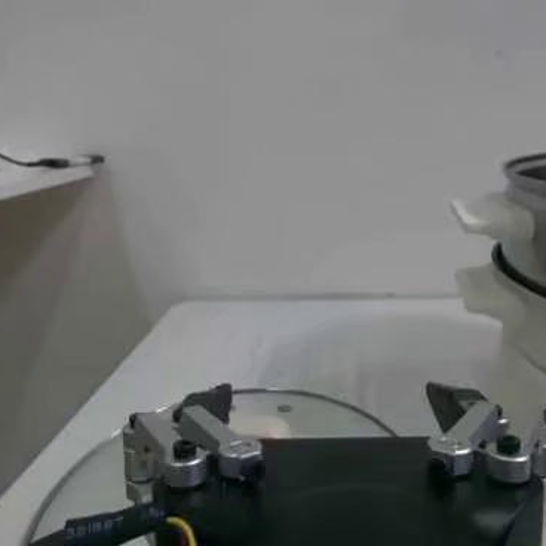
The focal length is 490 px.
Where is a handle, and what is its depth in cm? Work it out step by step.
Position in the image: (490, 217)
Opposite edges: (456, 217), (531, 217)
Apparent span = 531 - 456 = 75 px
Physical span ≈ 4.9 cm
Distance from the camera = focal length · physical span / apparent span = 490 · 4.9 / 75 = 32.0 cm
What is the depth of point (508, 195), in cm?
35.2
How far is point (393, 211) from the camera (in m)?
0.679
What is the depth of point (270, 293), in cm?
73.7
